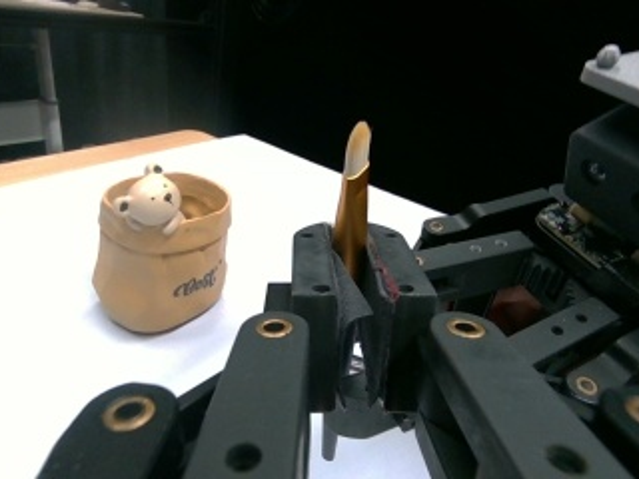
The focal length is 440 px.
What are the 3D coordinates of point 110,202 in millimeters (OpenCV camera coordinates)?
(-120, -21, 243)

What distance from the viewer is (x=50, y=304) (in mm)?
271

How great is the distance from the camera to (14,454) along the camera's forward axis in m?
0.188

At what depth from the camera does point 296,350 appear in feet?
0.218

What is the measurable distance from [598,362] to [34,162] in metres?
0.551

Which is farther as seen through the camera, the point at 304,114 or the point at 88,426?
the point at 304,114

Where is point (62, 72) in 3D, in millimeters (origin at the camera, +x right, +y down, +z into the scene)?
(-1010, -656, 1653)

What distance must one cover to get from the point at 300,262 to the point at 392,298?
0.022 m

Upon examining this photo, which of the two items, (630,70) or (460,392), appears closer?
(460,392)

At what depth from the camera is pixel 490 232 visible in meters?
0.180

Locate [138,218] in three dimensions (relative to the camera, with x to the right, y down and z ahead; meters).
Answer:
(-0.092, -0.011, 0.216)

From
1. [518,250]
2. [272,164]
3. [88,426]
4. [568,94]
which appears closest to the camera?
[88,426]

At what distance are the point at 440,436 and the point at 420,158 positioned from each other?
103.0 cm

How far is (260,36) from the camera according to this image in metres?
1.269

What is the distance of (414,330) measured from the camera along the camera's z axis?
81 millimetres

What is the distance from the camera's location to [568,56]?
0.817 m

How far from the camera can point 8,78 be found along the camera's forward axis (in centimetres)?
141.2

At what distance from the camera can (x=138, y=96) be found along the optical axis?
1.905 metres

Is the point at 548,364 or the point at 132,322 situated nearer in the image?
the point at 548,364

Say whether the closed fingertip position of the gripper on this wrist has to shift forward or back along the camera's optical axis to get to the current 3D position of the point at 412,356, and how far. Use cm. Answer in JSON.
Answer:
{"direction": "back", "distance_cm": 3.1}

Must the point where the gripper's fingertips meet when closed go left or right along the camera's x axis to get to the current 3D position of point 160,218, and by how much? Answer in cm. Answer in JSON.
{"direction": "left", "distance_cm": 8.7}

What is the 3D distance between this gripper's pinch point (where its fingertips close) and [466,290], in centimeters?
7.9

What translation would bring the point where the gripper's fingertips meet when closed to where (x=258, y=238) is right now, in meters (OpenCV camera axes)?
(-0.060, -0.009, 0.275)

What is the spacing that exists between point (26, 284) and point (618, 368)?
32.3 centimetres

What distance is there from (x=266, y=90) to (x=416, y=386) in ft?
4.319

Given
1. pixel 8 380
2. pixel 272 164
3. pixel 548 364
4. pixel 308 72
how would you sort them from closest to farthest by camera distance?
pixel 548 364, pixel 8 380, pixel 272 164, pixel 308 72

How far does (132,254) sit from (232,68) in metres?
1.255
